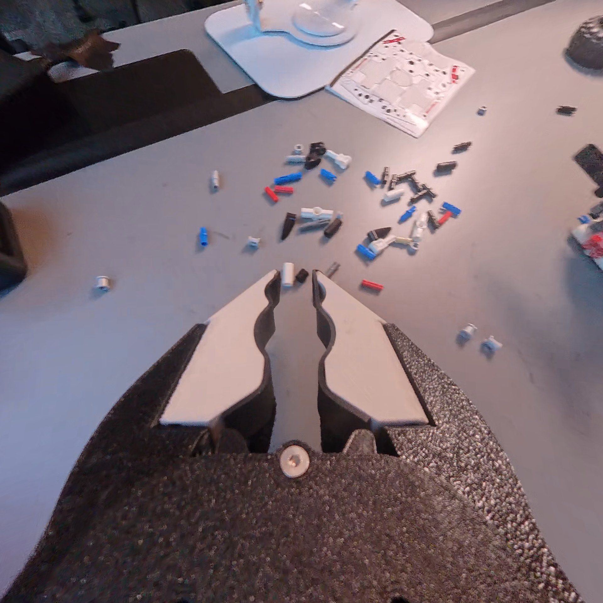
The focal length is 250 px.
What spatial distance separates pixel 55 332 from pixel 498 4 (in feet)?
1.97

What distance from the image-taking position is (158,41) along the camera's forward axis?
274 millimetres

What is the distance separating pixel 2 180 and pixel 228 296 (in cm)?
21.4

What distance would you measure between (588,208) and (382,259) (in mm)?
191

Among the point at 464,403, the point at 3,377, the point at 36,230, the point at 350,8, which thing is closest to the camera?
the point at 464,403

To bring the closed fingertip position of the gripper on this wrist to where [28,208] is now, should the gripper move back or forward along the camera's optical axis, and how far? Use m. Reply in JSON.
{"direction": "forward", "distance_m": 0.044}

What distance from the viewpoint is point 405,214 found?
202mm

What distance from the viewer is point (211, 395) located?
0.228 ft

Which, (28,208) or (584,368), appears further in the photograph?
(28,208)

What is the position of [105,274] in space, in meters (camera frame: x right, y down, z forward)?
(-0.140, -0.019, 0.181)

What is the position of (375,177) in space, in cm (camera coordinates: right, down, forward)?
(6.3, -10.5, 21.4)

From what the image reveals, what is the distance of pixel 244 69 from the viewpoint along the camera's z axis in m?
0.26

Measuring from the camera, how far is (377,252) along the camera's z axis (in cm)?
18.9

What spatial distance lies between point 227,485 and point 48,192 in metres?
0.27

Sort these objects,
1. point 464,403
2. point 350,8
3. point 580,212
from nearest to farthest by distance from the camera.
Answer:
point 464,403
point 580,212
point 350,8

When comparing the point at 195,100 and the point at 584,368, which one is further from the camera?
the point at 195,100

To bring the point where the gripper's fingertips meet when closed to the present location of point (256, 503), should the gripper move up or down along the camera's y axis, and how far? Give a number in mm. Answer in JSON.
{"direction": "down", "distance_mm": 51}

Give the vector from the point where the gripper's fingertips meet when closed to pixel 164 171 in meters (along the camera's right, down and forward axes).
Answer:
(-0.117, -0.096, 0.062)

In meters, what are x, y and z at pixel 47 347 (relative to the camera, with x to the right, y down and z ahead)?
(-0.162, 0.030, 0.162)

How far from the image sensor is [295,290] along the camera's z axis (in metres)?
0.18

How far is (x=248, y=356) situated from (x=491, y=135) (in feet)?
1.02

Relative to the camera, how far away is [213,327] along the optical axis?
0.09 meters

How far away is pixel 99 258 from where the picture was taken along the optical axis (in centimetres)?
18.5

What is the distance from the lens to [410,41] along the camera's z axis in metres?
0.28

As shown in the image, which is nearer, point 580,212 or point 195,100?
point 580,212

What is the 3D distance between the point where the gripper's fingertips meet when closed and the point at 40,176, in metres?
0.24

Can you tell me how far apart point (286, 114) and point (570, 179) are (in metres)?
0.27
